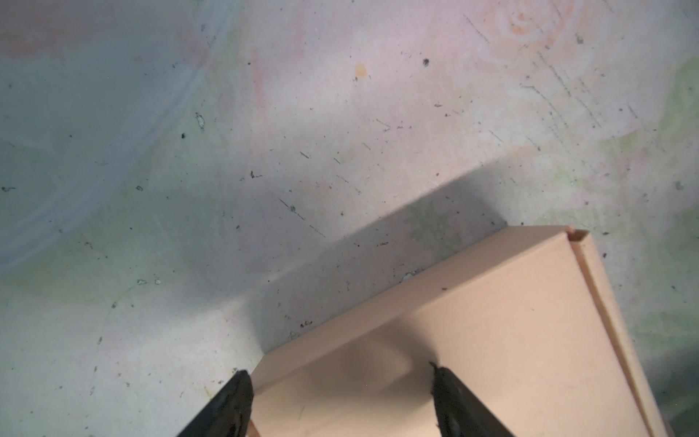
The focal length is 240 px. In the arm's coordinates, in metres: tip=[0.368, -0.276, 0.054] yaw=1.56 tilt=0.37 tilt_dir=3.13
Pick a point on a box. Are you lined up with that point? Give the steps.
Box: pixel (510, 313)
Where the gripper would land: (341, 366)
Gap right in the picture ~ 0.067 m
Gap up in the picture ~ 0.021 m
Picture right, in the arm's axes = (cos(yaw), sin(yaw)) = (cos(1.56), sin(1.56)) = (0.011, 1.000)
Picture up, in the arm's axes = (-sin(yaw), cos(yaw)) = (-1.000, 0.011)
Move = gap right * picture right + gap up * picture up = 0.067 * (0.011, 1.000) + 0.021 * (-1.000, 0.011) = (-0.020, 0.067) m
Target = tip + move = (0.368, -0.276) + (-0.020, 0.067) = (0.348, -0.209) m
Distance to move = sqrt((-0.020)**2 + 0.067**2) = 0.070 m
Lined up (within 0.02 m)? 0.070 >= 0.02, so no
